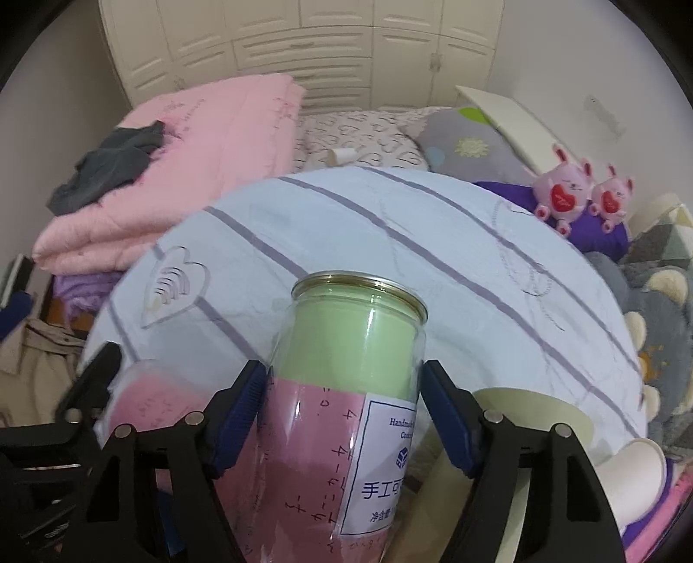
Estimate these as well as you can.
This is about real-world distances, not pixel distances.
1. I want to know how far the spot at pixel column 229, row 121 is from the spot at pixel column 147, row 163.
~27.9cm.
2. Which one's nearer, the spot at pixel column 260, row 263 or the spot at pixel column 250, row 171?
The spot at pixel column 260, row 263.
3. Of the two, the spot at pixel column 383, row 462 and the spot at pixel column 147, row 163, which one is farther back?
The spot at pixel column 147, row 163.
4. If you measured from the camera, how much farther would the spot at pixel column 485, row 279 be than the spot at pixel column 339, row 419?
~9.0cm.
5. Give me the range from the camera to the spot at pixel column 229, row 121.
~63.1cm.
6. Estimate the distance that separates the spot at pixel column 485, row 279 and the spot at pixel column 250, row 171.
~59.0cm.
